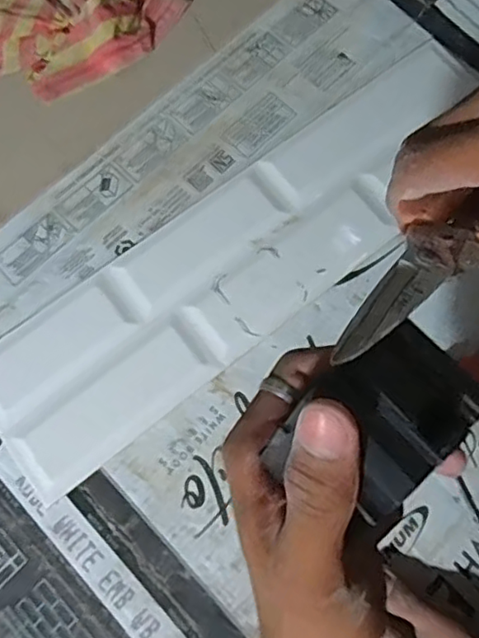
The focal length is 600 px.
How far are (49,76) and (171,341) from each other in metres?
0.31

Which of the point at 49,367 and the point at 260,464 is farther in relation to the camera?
the point at 49,367

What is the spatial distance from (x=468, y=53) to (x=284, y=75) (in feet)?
0.68

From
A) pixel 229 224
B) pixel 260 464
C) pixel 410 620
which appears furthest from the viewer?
pixel 229 224

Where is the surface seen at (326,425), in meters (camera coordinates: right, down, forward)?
(0.028, 0.033, 0.197)

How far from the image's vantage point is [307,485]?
203mm

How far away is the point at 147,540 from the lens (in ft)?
1.75

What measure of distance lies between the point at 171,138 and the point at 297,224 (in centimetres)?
15.9

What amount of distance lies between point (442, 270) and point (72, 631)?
1.465 ft

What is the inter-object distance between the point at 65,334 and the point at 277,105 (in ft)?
1.05

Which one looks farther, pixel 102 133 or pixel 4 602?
pixel 102 133

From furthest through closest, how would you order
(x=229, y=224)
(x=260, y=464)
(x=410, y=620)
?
(x=229, y=224) → (x=410, y=620) → (x=260, y=464)

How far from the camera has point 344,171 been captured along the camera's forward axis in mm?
601

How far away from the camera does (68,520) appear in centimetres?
53.3

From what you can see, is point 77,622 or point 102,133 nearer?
point 77,622

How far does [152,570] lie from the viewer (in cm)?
52.9

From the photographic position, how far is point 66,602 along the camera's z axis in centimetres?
51.9

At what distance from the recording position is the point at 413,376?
0.751 feet

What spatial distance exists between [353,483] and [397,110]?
516 millimetres

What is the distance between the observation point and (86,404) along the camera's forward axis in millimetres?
549

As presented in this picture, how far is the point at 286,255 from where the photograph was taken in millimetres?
577

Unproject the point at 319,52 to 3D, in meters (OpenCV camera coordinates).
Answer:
(0.087, -0.293, 0.631)

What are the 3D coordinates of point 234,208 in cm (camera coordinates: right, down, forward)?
(-0.5, -11.0, 58.0)
